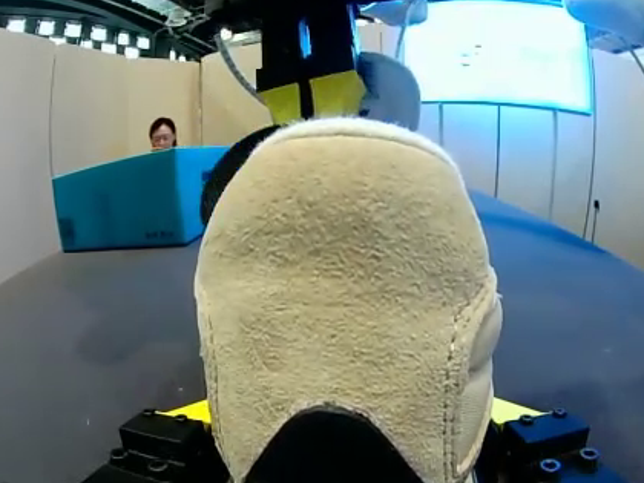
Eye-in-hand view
How much distance separates the camera from the spot at pixel (473, 353) in centimeters? Tell me briefly.

It's 6.6 cm away.

Give me the depth of the spot at pixel (535, 57). I need it in centimeters. Tell me briefly.

I'd estimate 119.5 cm.

Is the spot at pixel (526, 114) further back in the scene than the spot at pixel (308, 296)? Reply YES or NO.

YES

Compute the depth of the spot at pixel (450, 312) in camera coordinates. I need it in centimeters. Tell me briefly.

About 6.7 cm from the camera.

Estimate how far from the lens the spot at pixel (552, 174) is. I need it in centimeters. Tell me briefly.

Its depth is about 177.4 cm.

Distance, the spot at pixel (526, 114) to the spot at pixel (552, 174) in centimeters? Tell me briefly.

My estimate is 44.9 cm.

How far do you reckon the spot at pixel (583, 259) is from the spot at pixel (308, 296) in centimeters? Tell me briefly.

roughly 43.2 cm

